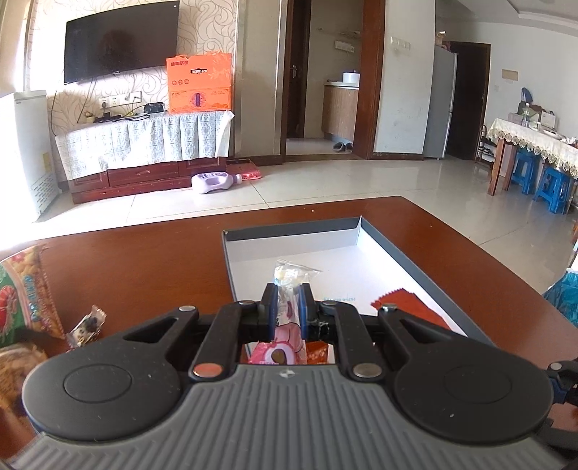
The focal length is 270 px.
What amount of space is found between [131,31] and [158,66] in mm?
394

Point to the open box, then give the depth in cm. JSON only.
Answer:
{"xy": [289, 246], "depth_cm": 32.2}

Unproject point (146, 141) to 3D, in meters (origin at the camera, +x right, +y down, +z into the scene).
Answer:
(-0.920, -0.544, 1.508)

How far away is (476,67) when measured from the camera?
3143 mm

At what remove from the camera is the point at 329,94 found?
3.354 meters

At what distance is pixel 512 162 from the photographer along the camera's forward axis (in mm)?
2215

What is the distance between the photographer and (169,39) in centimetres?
150.5

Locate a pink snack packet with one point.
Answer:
[285,325]

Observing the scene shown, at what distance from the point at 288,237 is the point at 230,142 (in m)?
1.965

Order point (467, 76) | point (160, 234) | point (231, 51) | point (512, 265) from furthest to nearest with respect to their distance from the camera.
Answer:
point (467, 76) > point (231, 51) > point (512, 265) > point (160, 234)

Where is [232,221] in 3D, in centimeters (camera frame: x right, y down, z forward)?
(-8.5, -0.6, 39.9)

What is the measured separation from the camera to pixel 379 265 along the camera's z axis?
1.012ft

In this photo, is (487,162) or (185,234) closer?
(185,234)

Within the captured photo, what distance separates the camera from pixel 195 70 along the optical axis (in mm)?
1404

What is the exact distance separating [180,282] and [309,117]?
368.7 centimetres

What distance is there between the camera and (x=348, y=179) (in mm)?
2103

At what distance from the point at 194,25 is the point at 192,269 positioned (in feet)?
7.041

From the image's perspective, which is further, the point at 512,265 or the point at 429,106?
the point at 429,106

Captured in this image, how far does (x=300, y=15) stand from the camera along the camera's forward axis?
281.5 cm
